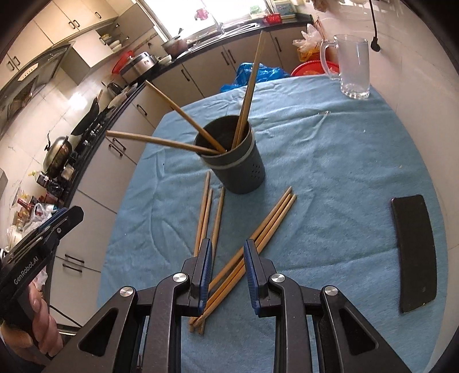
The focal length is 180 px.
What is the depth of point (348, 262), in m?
0.170
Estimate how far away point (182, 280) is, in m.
0.077
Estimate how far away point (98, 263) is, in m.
0.782
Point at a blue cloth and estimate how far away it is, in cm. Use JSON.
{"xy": [344, 161], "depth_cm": 23.4}
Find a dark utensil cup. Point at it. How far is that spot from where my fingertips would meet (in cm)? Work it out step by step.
Where the fingertips would meet: pixel (227, 246), depth ≈ 12.9 cm
Dark utensil cup: pixel (239, 169), depth ≈ 22.9 cm
Ahead = object depth - fingertip depth = 22.9 - 12.9 = 10.0 cm
Right of the fingertips ≈ 1.7 cm
Down from the fingertips ≈ -7.5 cm
Total distance = √(ahead² + right² + down²) = √(10.0² + 1.7² + (-7.5)²) = 12.6 cm
